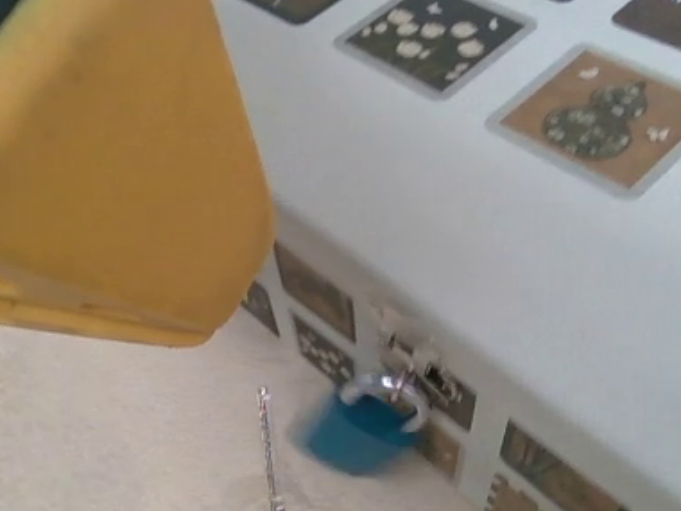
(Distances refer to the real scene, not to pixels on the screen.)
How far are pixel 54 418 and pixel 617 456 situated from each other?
0.18m

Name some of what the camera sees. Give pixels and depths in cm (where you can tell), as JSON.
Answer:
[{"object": "padlock", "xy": [353, 431], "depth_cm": 18.0}, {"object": "key", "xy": [269, 459]}, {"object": "white box", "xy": [577, 300], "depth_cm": 13.6}]

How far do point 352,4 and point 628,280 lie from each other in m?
0.11

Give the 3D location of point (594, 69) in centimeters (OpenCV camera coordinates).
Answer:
(6.0, -4.4, 17.7)

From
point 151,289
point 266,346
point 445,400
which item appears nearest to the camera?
point 151,289

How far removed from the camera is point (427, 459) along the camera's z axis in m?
0.20

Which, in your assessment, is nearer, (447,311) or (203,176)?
(203,176)

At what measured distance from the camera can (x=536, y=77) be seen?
0.18m

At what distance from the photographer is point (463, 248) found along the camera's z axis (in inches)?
5.78

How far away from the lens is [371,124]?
0.17 metres

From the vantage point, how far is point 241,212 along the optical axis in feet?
0.23

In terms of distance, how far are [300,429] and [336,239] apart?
0.09 metres

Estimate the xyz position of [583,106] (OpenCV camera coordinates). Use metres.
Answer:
(0.055, -0.034, 0.169)

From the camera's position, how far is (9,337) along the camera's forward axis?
0.802 feet

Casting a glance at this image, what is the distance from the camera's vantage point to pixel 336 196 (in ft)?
0.52

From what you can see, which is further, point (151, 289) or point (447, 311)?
point (447, 311)

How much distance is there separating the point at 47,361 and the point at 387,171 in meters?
0.15

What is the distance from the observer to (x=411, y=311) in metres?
0.14
